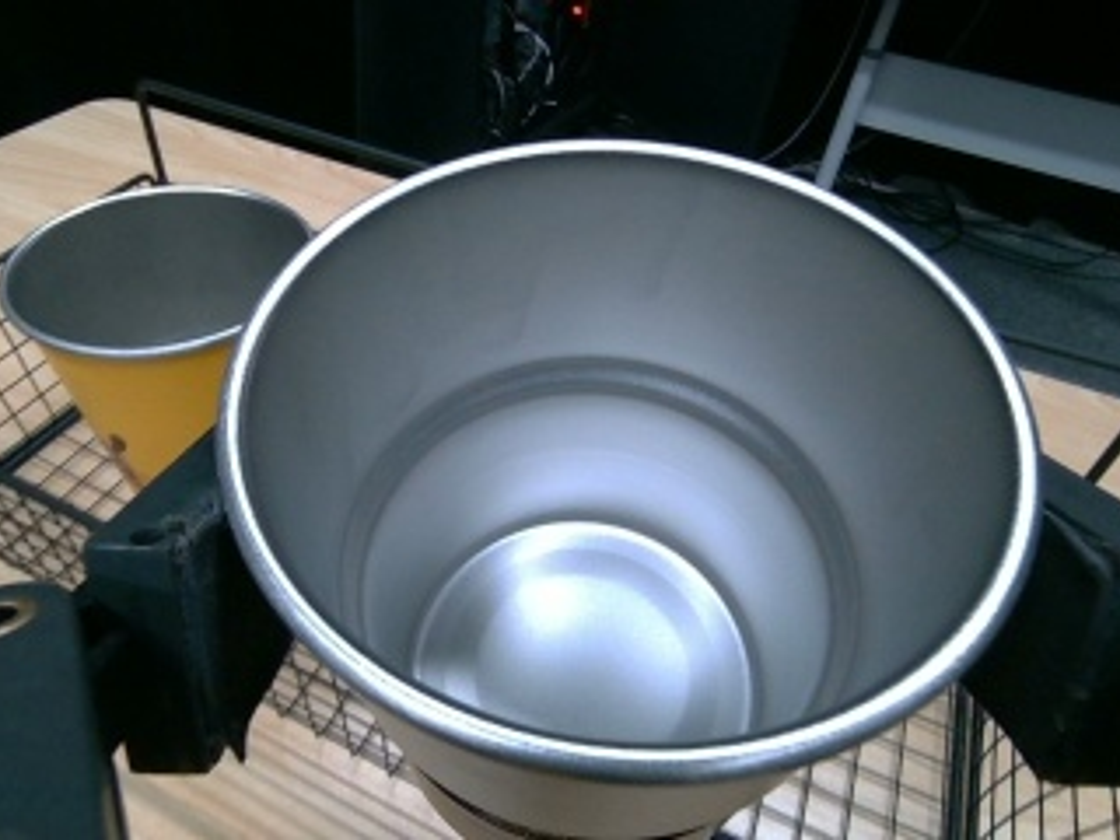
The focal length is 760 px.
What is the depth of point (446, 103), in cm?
144.9
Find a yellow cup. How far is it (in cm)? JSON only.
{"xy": [134, 281], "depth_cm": 25.4}
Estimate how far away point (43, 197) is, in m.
0.446
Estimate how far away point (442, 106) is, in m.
1.458
